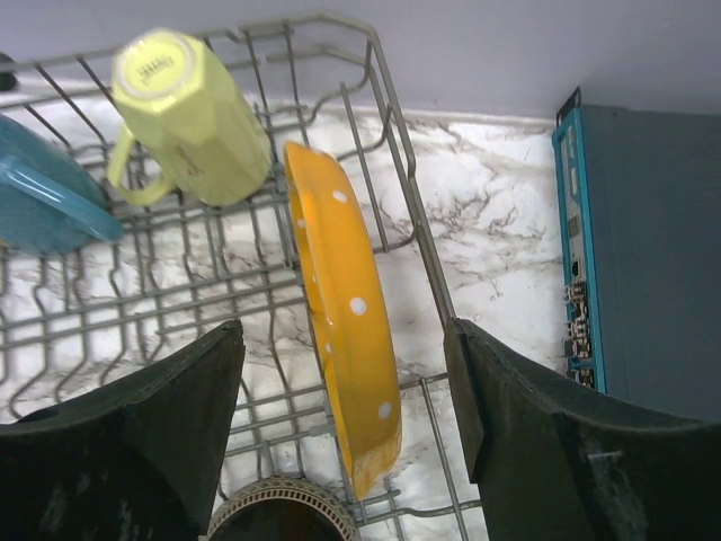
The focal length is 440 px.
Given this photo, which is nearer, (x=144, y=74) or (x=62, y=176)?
(x=144, y=74)

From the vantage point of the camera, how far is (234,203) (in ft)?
1.24

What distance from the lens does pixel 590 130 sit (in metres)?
0.36

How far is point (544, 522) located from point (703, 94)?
17.15 inches

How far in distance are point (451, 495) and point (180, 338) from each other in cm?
23.9

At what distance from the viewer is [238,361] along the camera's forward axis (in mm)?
144

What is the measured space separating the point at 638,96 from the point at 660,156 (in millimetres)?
62

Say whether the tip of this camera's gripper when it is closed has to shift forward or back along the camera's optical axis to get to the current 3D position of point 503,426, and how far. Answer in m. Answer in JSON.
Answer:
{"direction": "back", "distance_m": 0.052}

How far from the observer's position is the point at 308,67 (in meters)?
0.37

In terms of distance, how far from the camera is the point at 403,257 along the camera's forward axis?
0.37m

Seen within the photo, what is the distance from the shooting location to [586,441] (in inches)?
2.37

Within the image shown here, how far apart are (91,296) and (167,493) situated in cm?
31.4

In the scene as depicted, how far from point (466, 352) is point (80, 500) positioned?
0.319 feet

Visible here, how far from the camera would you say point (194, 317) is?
1.151ft

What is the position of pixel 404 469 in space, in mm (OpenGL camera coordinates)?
(31, -147, -330)

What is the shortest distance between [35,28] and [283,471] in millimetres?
391

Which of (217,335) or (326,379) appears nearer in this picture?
(217,335)

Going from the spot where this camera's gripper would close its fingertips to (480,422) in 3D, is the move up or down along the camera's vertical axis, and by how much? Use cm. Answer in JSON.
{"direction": "down", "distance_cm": 2.0}

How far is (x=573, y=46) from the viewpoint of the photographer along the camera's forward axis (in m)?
0.33

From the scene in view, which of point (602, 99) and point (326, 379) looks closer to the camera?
point (326, 379)

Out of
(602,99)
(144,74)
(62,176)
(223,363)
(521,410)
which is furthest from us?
(602,99)

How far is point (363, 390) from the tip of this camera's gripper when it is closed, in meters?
0.03

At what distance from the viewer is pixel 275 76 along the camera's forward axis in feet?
1.24

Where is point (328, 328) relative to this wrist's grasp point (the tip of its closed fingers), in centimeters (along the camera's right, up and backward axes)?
(-0.7, -0.1, -1.3)

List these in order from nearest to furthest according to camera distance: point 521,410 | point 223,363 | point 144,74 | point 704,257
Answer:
point 521,410, point 223,363, point 144,74, point 704,257

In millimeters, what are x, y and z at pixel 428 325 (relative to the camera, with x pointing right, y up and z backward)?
(52, -42, -359)

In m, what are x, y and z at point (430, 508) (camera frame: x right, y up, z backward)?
(0.049, -0.174, -0.324)
